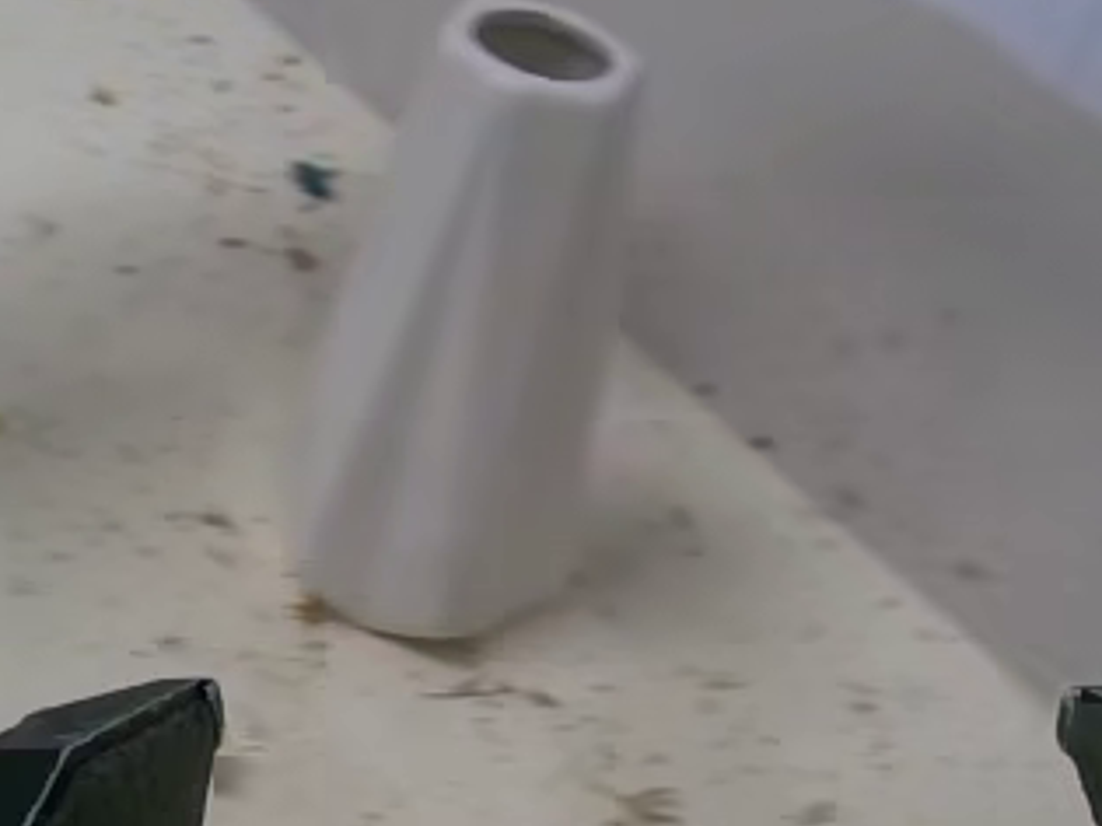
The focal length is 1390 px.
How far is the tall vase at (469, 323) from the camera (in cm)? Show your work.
Real size ≈ 14.3 cm
Edge pixels: (417, 635), (524, 0)
Size in the image = sqrt((524 - 417)^2 + (635 - 0)^2) = 644 px
Distance from the camera = focal length * real size / size in the image = 1390 * 14.3 / 644 = 30.9 cm
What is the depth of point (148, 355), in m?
0.392
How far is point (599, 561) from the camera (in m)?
0.381
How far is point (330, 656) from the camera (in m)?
0.334
